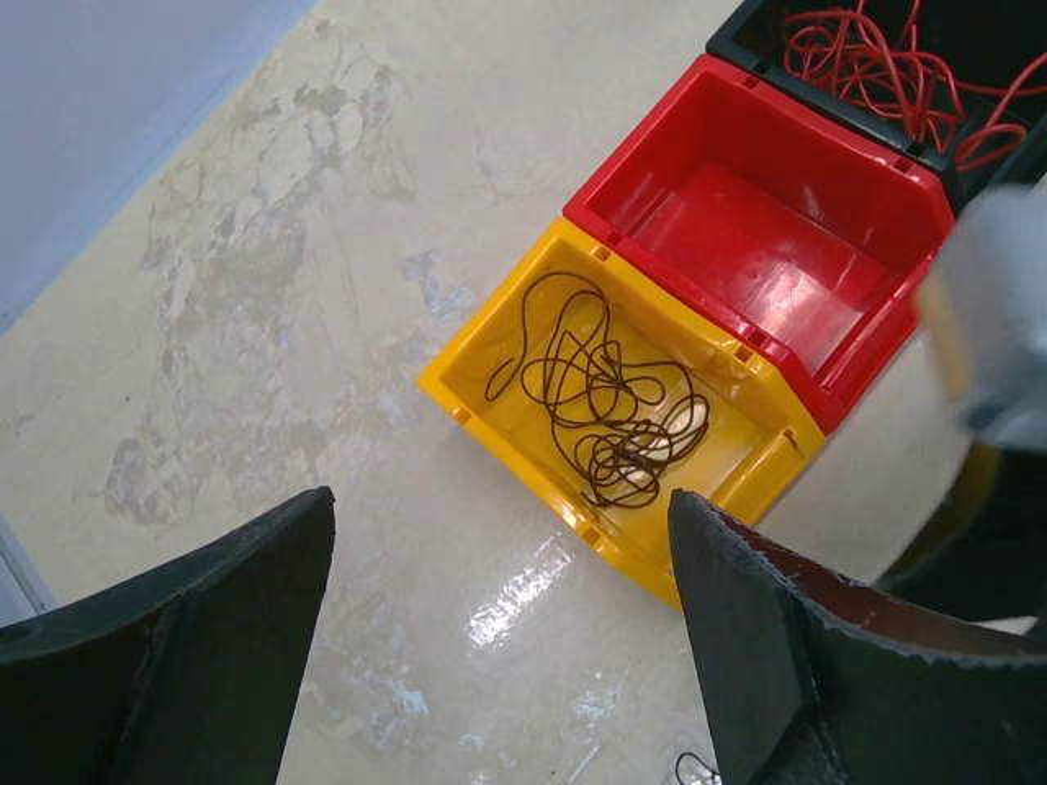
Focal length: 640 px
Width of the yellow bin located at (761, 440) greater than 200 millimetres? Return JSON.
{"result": false}
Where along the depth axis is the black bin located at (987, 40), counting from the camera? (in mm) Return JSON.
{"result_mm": 350}
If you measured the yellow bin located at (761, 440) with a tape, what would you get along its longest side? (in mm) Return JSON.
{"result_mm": 181}
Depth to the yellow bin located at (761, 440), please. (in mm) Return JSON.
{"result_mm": 337}
